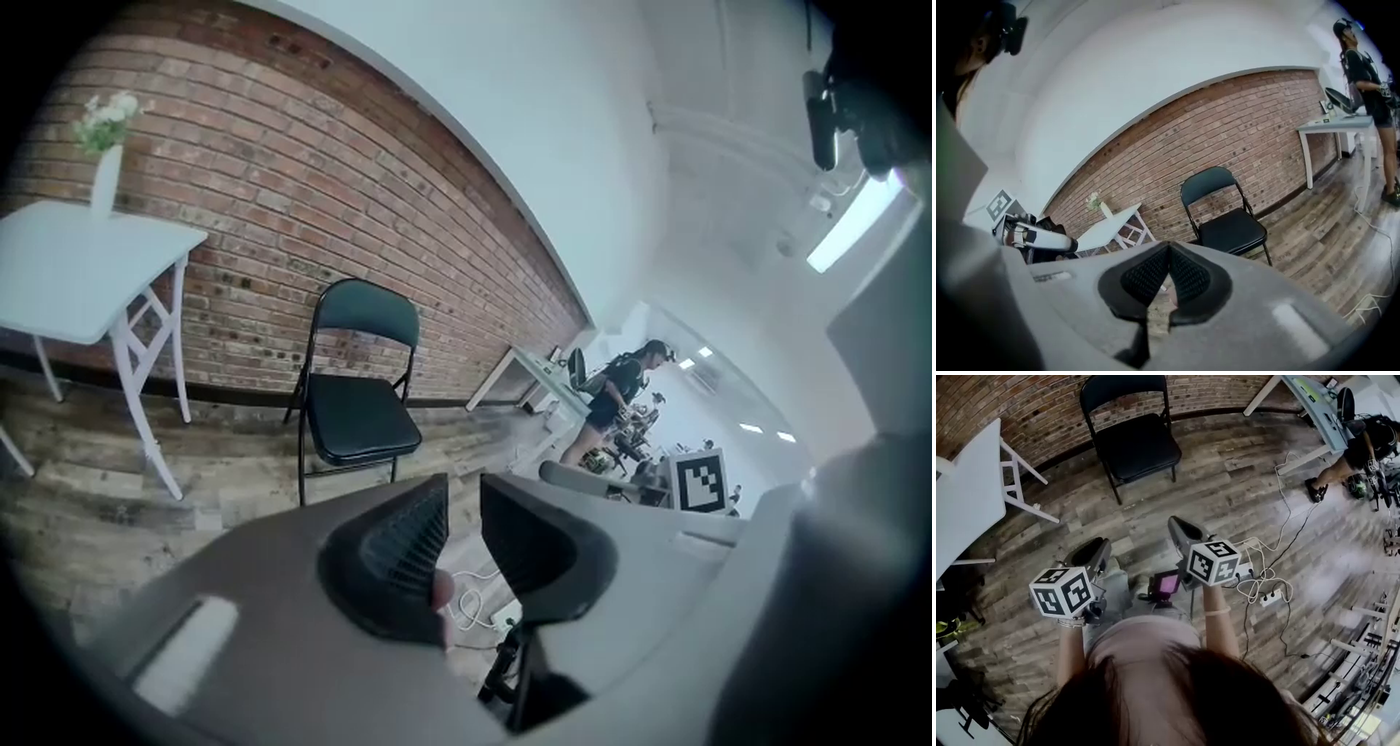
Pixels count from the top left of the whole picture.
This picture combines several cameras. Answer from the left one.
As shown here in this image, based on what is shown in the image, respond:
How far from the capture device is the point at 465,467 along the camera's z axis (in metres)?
1.422

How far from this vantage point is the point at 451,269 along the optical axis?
1.021 meters

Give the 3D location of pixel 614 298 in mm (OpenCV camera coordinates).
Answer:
(1644, -797, 2108)

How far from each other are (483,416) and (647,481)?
2.039 meters

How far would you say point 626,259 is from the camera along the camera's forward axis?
5.573ft

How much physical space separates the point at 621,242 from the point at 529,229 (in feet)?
3.396

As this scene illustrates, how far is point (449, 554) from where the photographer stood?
0.851 meters

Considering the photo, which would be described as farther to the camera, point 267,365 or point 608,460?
point 608,460

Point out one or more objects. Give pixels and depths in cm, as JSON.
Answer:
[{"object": "chair", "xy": [358, 417], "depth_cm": 72.3}]

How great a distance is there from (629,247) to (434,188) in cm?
192.1

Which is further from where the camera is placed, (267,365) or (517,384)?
(517,384)

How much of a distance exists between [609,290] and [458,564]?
251.3 centimetres

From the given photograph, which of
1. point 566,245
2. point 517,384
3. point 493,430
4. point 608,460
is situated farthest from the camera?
point 608,460

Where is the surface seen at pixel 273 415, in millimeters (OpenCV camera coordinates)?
(-946, 222, 864)

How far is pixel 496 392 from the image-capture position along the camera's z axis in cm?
227.8

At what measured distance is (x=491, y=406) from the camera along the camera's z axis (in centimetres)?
240.2

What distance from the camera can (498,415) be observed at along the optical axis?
7.803 ft

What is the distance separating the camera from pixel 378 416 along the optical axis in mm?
787
